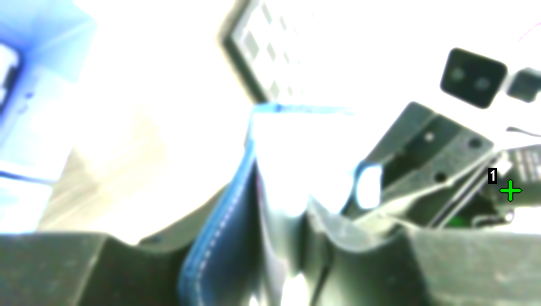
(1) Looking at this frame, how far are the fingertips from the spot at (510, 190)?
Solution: 21.8 cm.
